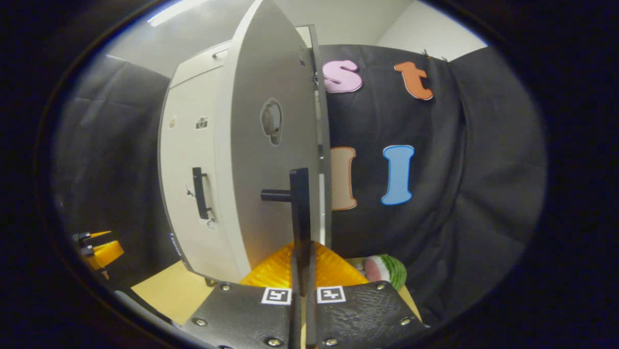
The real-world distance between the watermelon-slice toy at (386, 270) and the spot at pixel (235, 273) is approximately 54.7 cm.
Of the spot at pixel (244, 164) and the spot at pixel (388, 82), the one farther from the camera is the spot at pixel (388, 82).
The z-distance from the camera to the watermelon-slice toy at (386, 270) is 48.1 cm.
